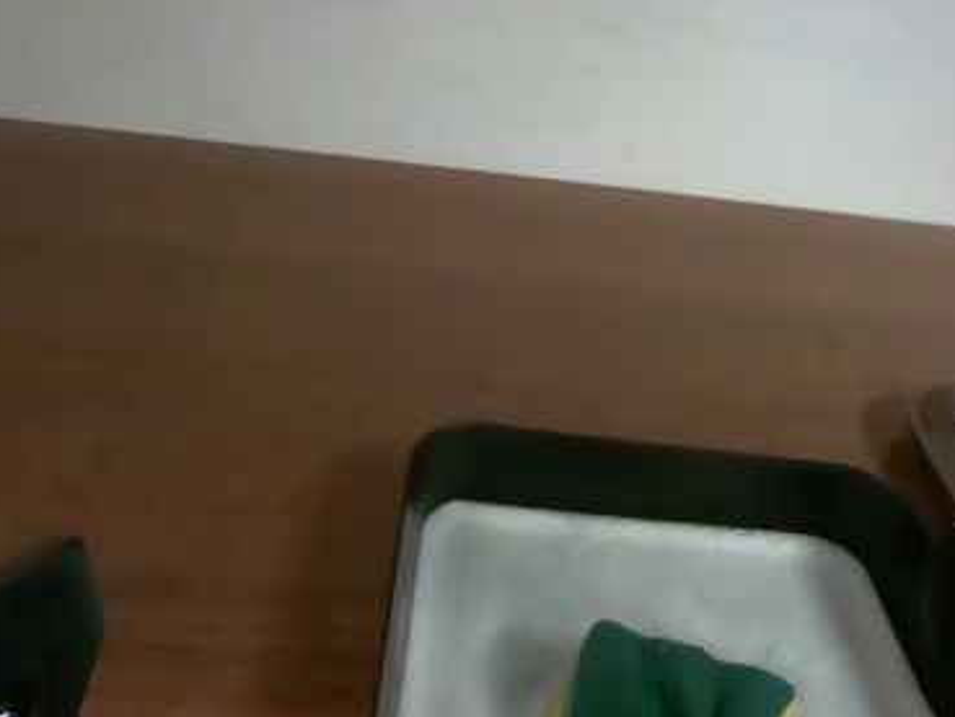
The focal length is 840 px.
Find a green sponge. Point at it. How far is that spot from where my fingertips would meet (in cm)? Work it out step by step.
Where the fingertips would meet: pixel (515, 577), depth ~ 9.5 cm
Green sponge: pixel (653, 692), depth ~ 23.8 cm
Forward = object depth - fingertip depth = 23.8 - 9.5 = 14.3 cm
Right of the fingertips ~ 3.8 cm
Down from the fingertips ~ 8.4 cm
Total distance = sqrt(forward**2 + right**2 + down**2) = sqrt(14.3**2 + 3.8**2 + 8.4**2) = 17.0 cm
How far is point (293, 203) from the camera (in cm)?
54.2
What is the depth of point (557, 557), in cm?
31.3
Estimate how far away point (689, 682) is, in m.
0.241
